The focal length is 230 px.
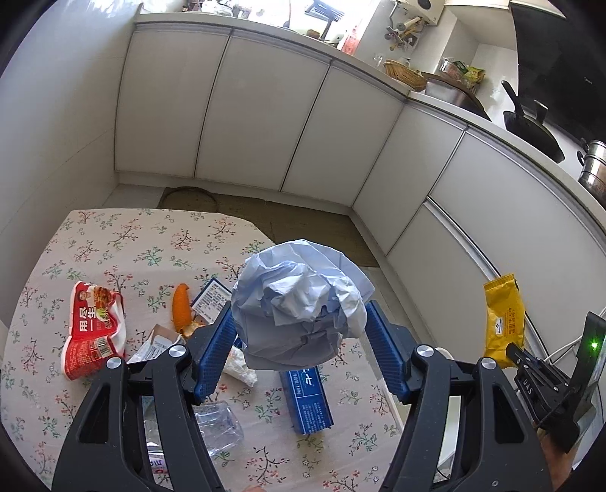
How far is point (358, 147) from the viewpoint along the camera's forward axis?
99.3 cm

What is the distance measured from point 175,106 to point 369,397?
3.389 feet

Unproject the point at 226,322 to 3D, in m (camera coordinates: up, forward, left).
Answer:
(-0.033, 0.094, 0.033)

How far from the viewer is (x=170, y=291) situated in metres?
0.311

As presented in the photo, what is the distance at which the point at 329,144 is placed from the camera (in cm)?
95.5

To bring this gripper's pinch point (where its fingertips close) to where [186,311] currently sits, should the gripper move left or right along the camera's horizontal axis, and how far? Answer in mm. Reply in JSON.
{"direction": "left", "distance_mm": 160}

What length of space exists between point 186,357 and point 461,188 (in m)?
0.836

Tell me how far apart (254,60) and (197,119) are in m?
0.313

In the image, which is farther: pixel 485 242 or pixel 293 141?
pixel 293 141

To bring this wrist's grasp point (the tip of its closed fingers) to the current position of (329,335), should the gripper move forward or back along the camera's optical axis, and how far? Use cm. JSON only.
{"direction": "back", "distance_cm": 3.8}

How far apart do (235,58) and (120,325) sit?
2.877 ft

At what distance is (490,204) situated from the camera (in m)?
0.533

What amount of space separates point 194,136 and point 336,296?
945 millimetres

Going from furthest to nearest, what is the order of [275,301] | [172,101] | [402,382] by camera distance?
[172,101]
[275,301]
[402,382]

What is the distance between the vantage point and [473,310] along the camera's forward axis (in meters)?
0.557

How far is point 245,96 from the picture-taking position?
728 millimetres

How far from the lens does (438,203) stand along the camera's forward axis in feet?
2.384

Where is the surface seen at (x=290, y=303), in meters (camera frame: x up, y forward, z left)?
(-0.020, 0.081, 0.004)

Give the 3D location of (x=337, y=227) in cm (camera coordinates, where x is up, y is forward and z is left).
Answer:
(10.1, 117.5, -17.6)

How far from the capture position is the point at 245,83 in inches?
27.30

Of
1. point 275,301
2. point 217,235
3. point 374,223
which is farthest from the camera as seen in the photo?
point 374,223

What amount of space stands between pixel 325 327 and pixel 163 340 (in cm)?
23.5

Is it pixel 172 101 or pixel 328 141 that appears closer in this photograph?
pixel 172 101

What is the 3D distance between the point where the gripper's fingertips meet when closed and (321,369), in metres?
0.235

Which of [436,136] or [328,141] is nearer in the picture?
[436,136]

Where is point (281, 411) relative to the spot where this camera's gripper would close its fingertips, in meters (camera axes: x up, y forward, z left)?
(-0.175, 0.115, 0.028)

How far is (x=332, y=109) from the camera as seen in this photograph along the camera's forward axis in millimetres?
842
